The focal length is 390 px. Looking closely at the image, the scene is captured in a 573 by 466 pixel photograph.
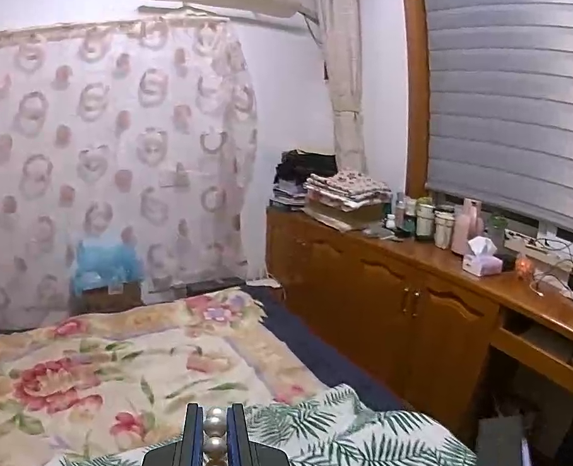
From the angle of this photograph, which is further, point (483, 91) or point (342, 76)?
point (342, 76)

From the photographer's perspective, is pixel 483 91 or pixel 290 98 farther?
pixel 290 98

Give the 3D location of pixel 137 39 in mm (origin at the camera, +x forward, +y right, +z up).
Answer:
(1780, -712, 1070)

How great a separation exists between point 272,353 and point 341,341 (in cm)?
82.8

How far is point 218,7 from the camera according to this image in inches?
78.09

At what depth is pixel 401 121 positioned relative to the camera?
6.577ft

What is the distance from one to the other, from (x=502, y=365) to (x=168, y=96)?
200.7 cm

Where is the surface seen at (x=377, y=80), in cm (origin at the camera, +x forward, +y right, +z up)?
(209.1, 54.1, 89.2)

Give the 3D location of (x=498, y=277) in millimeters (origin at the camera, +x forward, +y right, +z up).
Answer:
(1338, 826, -123)

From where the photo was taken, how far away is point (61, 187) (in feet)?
5.625

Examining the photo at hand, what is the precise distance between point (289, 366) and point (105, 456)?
0.614 metres

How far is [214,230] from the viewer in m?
2.189

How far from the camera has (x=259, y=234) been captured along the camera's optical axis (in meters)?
2.397

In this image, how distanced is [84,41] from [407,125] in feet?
5.580

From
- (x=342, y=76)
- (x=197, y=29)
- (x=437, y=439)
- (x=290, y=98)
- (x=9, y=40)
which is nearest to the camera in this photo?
(x=437, y=439)

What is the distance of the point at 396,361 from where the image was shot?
160.0 cm

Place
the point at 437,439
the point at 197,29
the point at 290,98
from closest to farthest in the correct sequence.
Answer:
the point at 437,439 → the point at 197,29 → the point at 290,98

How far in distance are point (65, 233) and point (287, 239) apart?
48.26 inches

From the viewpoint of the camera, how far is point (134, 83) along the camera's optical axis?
1.824 m

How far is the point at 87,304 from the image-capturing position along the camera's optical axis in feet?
5.512

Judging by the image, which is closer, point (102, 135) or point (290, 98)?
point (102, 135)

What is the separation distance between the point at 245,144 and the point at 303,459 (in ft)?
6.507

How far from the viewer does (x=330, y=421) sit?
62.5cm
